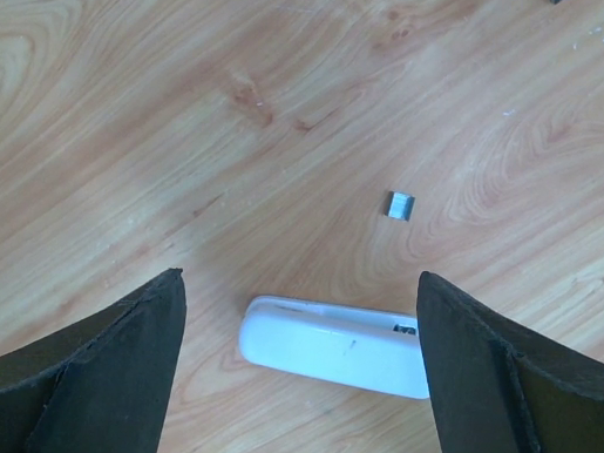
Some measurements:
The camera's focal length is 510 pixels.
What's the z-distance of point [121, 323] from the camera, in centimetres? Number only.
10.0
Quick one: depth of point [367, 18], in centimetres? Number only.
27.6
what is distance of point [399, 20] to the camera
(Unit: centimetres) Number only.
27.6
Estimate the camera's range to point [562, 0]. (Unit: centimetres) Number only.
27.9
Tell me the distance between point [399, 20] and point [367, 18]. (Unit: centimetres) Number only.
1.8
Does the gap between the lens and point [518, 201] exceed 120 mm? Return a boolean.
True
